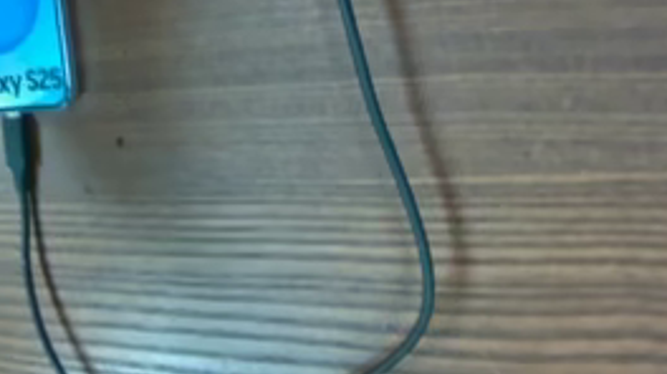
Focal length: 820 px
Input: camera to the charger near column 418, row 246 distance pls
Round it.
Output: About 0.30 meters from the camera.
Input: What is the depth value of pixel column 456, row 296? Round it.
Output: About 0.31 meters from the camera.
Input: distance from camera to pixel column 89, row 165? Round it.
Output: Its depth is about 0.34 meters.
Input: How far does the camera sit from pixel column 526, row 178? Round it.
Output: That's 0.29 meters.
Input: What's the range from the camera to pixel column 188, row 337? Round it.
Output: 0.34 meters, roughly.
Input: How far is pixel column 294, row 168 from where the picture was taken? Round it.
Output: It's roughly 0.31 meters from the lens.
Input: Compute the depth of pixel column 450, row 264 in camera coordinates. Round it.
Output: 0.30 meters, roughly.
